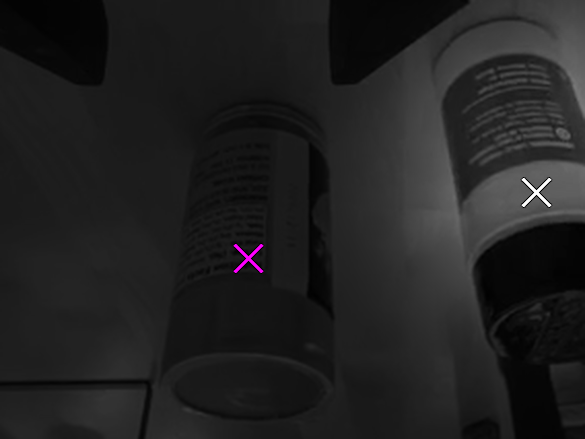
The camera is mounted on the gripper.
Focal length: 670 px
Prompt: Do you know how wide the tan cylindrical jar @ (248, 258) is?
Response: 55 millimetres

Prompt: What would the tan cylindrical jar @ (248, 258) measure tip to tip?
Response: 122 millimetres

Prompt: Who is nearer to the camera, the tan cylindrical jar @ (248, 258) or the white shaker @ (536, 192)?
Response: the white shaker

